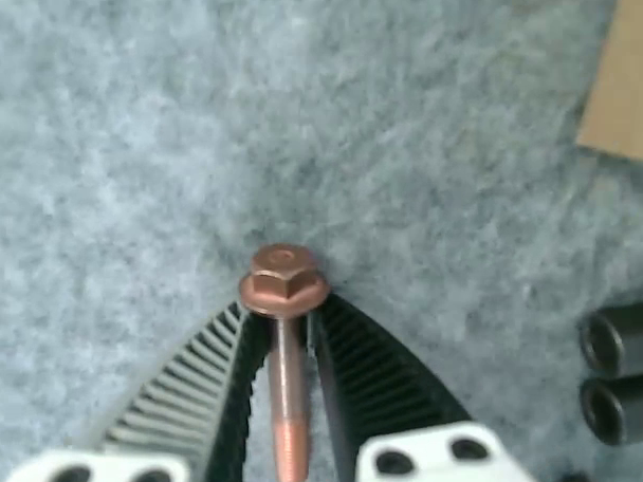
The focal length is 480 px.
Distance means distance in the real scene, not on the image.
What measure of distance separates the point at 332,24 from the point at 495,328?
0.083 m

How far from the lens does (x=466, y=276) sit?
0.118 meters

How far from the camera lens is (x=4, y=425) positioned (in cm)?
13.0

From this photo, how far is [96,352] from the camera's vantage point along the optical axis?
12.3 cm

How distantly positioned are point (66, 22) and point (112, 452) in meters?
0.081

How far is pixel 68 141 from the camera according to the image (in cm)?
10.4

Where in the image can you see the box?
(629,86)

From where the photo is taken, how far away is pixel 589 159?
0.108 m

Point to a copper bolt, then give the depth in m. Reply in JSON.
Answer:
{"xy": [285, 353], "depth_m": 0.115}

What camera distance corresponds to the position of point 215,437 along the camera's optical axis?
0.264 feet

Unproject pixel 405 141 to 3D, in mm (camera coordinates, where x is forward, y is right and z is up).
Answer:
(106, 19, 22)

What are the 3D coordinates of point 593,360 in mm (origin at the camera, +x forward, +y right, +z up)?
(121, 69, -31)

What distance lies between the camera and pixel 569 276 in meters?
0.118

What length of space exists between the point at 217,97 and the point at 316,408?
3.31 inches

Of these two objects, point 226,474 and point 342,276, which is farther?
point 342,276

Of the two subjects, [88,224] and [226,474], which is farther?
[88,224]

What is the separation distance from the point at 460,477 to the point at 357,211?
60 mm

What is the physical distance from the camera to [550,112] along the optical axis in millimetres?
104
